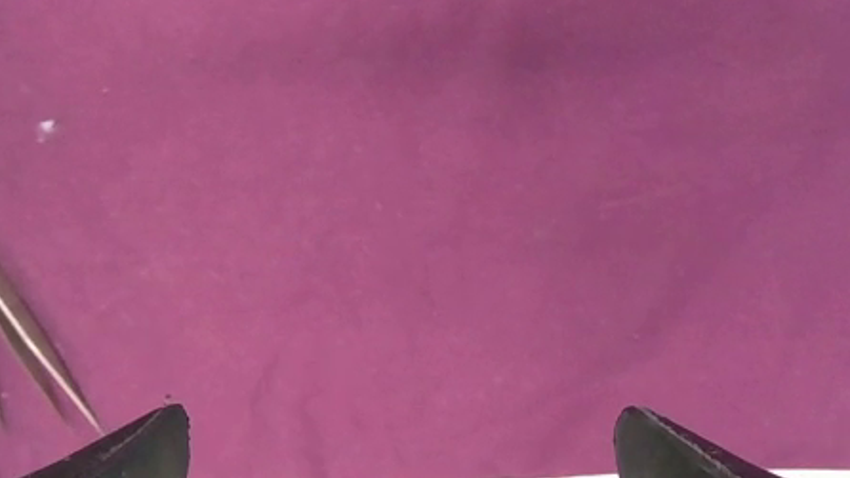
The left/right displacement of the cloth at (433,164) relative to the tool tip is 0.009 m right.
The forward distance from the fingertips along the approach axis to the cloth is 0.103 m.
